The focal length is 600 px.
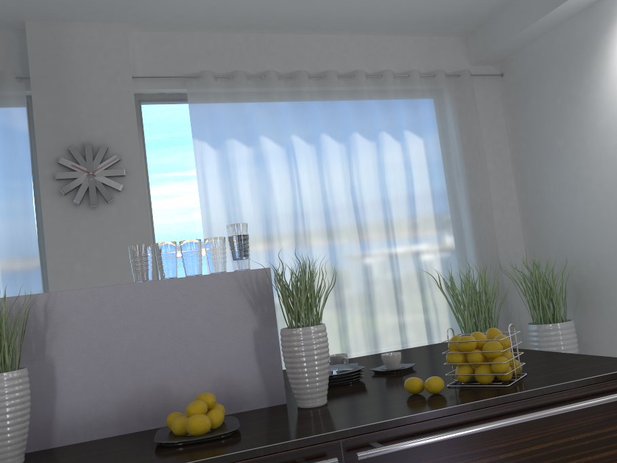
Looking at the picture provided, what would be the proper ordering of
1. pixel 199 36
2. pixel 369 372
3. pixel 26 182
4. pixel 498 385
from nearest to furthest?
pixel 498 385
pixel 369 372
pixel 26 182
pixel 199 36

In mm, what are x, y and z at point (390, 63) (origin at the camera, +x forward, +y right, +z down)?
(5740, 777, -1596)

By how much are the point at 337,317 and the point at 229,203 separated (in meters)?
1.34

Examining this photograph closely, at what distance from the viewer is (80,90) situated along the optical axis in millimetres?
4654

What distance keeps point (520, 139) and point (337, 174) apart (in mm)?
1932

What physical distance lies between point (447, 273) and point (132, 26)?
3338mm

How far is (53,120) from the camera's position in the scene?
4.56 meters

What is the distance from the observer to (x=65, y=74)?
15.2 ft

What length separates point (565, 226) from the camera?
5.42m

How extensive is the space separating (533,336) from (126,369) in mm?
4210

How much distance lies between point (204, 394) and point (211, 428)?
3.9 inches

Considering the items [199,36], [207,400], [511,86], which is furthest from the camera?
[511,86]

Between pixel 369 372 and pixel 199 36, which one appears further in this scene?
pixel 199 36

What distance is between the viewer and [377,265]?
5.37 m

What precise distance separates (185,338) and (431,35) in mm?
4887

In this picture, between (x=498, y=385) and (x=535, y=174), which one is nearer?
(x=498, y=385)

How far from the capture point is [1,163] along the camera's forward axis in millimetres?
4478

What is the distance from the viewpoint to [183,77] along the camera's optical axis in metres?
5.00

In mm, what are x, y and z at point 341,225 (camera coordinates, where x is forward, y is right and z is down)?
(5308, 290, -51)

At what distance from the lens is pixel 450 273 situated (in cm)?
508

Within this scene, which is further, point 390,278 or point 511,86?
point 511,86

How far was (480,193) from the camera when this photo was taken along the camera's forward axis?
5.76 meters

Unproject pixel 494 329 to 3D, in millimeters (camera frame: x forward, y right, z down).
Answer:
(1952, 605, 318)
